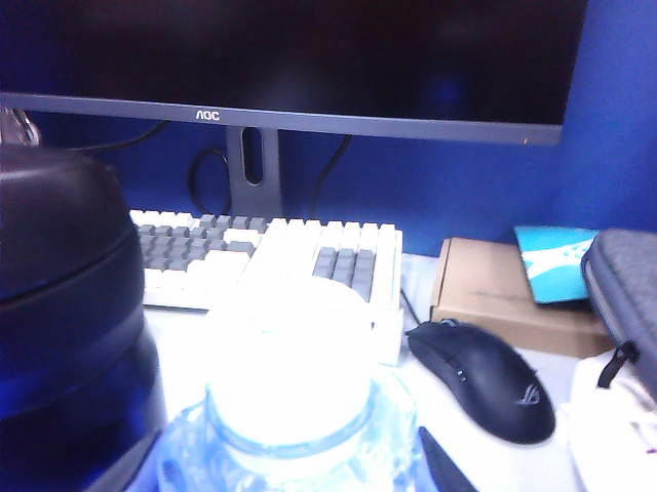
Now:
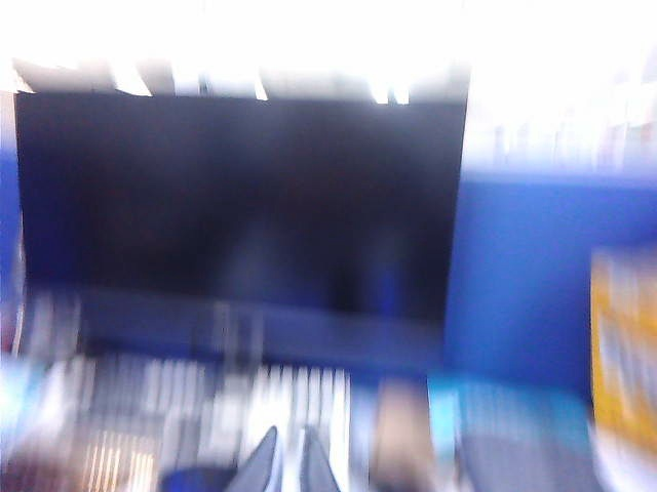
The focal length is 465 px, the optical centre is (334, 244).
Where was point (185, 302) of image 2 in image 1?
[153, 105]
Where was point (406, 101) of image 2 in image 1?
out of view
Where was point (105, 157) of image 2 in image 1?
out of view
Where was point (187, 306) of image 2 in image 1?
[157, 111]
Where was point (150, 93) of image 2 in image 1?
out of view
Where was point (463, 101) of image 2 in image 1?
out of view
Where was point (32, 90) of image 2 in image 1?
out of view
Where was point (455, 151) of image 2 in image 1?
out of view
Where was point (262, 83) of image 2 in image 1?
out of view
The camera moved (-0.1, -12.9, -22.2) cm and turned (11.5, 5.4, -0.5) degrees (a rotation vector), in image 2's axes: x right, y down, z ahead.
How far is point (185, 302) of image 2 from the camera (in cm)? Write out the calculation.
Match in image 1: (153, 105)
Lens distortion: small
Corrected for the turn = (153, 105) rotated by (-11.5, -5.4, 0.5) degrees = (110, 197)
Parallax in y = 197 - 302 = -105 px
Pixels from centre = 197 - 244 = -47 px
Depth = (focal length × move down - pixels from centre × move ahead) / parallax = (465 × (-12.9) - (-47) × (-22.2)) / (-105) = (-5998.5 - 1043.4) / (-105) = -7041.9 / (-105) = 67.1 cm
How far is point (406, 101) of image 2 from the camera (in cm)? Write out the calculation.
Match in image 1: out of view, so can't triangulate
Depth ≈ 56.8 cm
